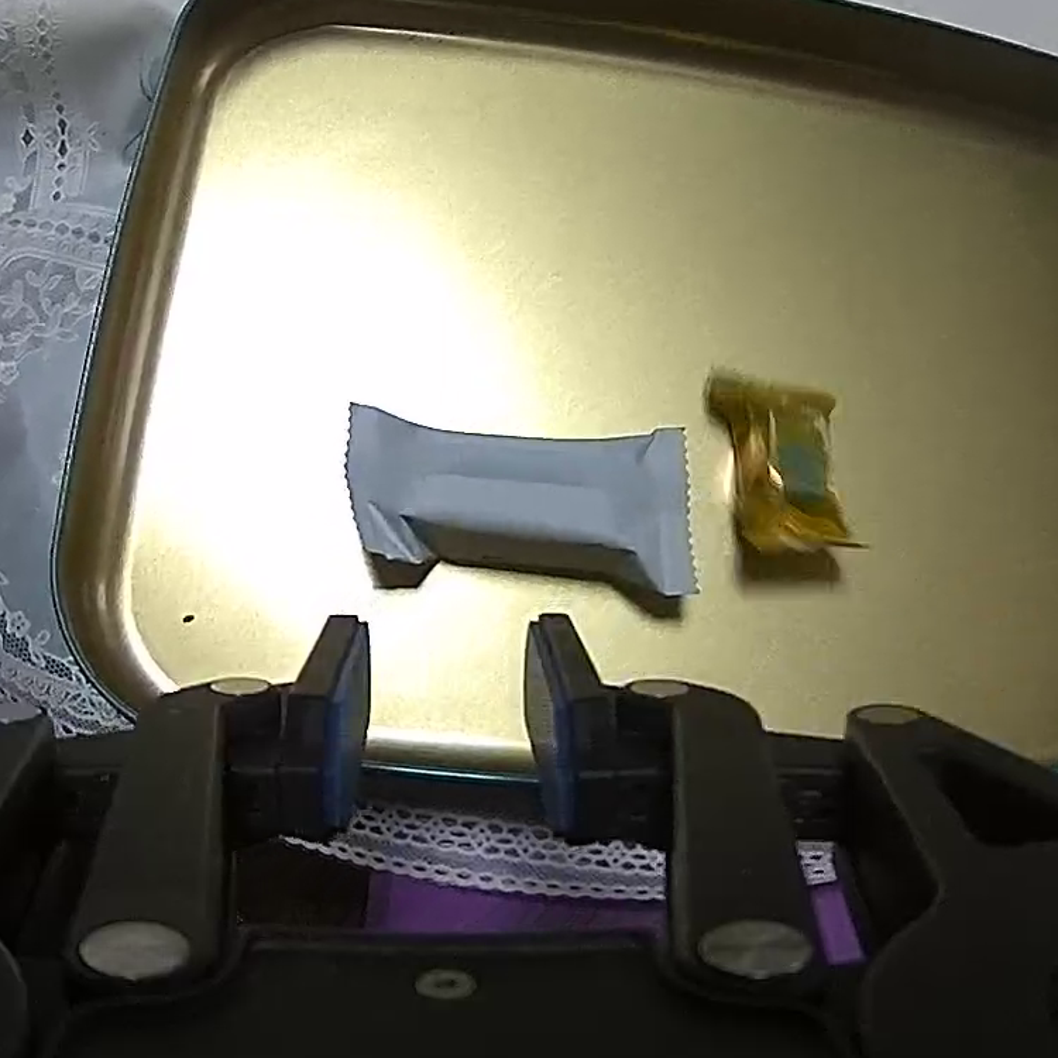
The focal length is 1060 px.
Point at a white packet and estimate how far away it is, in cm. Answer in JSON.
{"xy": [514, 502], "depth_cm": 23.1}
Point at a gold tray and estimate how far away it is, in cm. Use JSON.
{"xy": [436, 185], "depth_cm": 28.0}
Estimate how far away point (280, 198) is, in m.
0.275
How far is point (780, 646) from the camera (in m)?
0.244
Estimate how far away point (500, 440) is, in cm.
23.6
